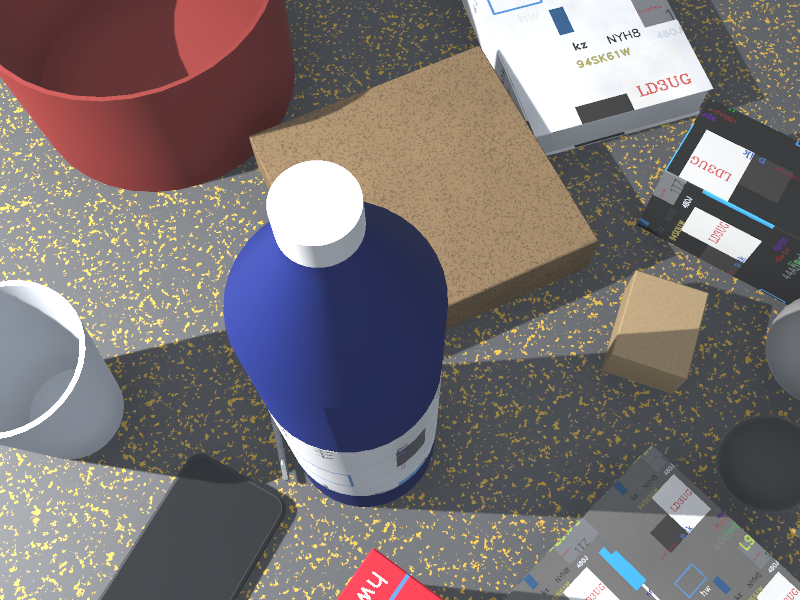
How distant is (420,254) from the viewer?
333 millimetres

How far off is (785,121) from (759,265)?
0.459ft

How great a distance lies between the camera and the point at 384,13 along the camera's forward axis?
0.686 metres

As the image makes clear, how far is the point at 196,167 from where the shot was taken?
0.610m

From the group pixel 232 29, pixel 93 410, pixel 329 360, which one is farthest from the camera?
pixel 232 29

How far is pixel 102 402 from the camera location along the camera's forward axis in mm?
515

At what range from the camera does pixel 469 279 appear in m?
0.553

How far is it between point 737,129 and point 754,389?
16.6 centimetres

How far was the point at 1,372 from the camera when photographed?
53.2 cm

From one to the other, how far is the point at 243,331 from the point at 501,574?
0.914ft

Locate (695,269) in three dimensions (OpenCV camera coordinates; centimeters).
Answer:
(20.1, -2.1, 60.1)

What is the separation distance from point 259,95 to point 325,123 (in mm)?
48

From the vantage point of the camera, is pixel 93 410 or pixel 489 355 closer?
pixel 93 410

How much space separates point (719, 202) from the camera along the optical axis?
0.540 m

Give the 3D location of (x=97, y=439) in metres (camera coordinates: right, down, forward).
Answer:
(-0.185, 0.085, 0.540)

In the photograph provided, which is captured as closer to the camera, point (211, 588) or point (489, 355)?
point (211, 588)

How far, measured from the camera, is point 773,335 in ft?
1.767
